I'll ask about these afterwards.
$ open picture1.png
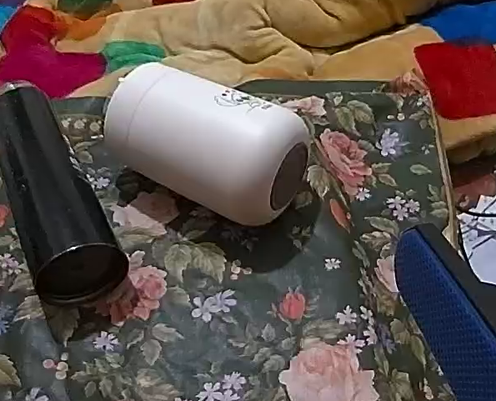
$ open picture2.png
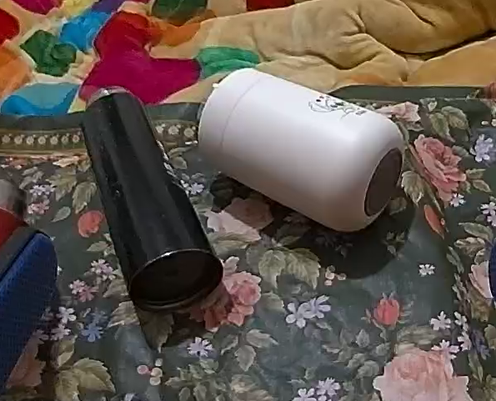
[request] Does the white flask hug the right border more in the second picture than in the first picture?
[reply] Yes.
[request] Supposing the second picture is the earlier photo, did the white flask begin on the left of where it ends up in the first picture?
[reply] No.
